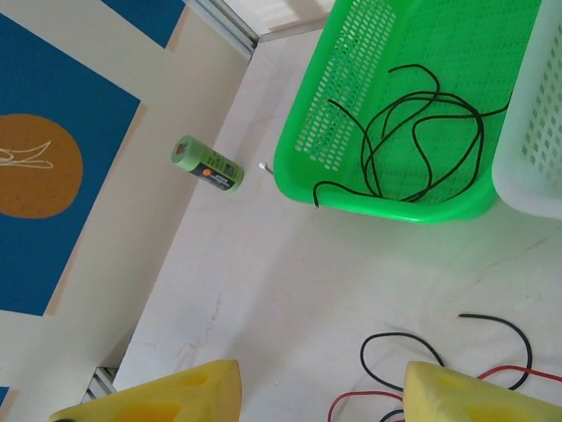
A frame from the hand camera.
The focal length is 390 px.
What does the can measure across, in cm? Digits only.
4.7
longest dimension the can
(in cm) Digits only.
11.3
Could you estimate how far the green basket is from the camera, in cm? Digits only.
45.5
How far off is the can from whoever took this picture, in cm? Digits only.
58.6
